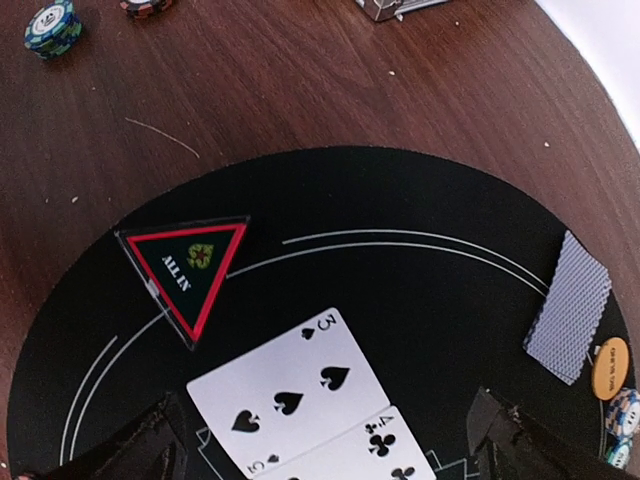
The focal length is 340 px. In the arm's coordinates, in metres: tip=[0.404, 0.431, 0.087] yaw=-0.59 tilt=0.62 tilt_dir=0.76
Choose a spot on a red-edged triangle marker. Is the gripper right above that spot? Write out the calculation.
Red-edged triangle marker: pixel (190, 262)
Spot straight below the gripper: (310, 375)
Offset right in the image ≈ -0.056 m
Offset up in the image ≈ 0.054 m
Image right, in the arm's axes = (cos(yaw), sin(yaw)) = (cos(-0.59), sin(-0.59)) = (0.831, -0.556)
Image up, in the arm's axes = (-sin(yaw), cos(yaw)) = (0.556, 0.831)
Move = offset right × image right + offset up × image up = -0.056 × (0.831, -0.556) + 0.054 × (0.556, 0.831) = (-0.017, 0.076) m
New position = tip + move = (0.404, 0.431) + (-0.017, 0.076) = (0.387, 0.507) m
Length of the move = √((-0.017)² + 0.076²) = 0.078 m
Lined up (within 0.02 m)? 0.078 ≥ 0.02, so no
